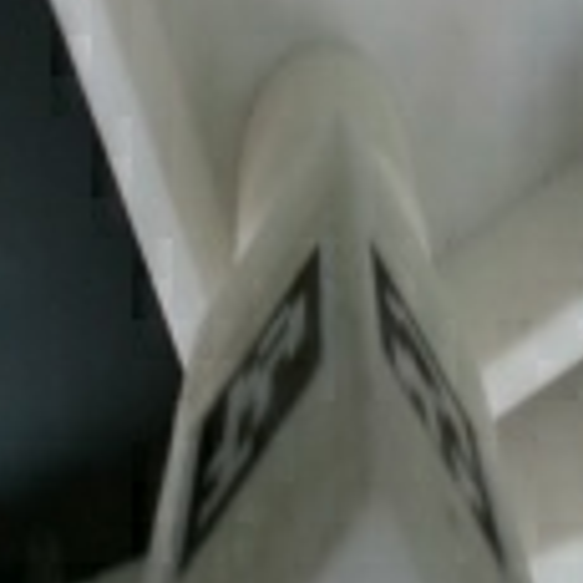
Operator: In this image, which is closer: point column 413, row 489 or point column 332, row 286?
Robot: point column 413, row 489
Operator: the camera and point column 534, row 190 less than 8.9 centimetres apart? Answer yes or no.
Robot: no
Operator: Could you check which is nearer to the camera, point column 32, row 321 or point column 205, row 570?
Robot: point column 205, row 570
Operator: Which one is closer to the lens, point column 337, row 144 or point column 78, row 205, in this image?
Robot: point column 337, row 144
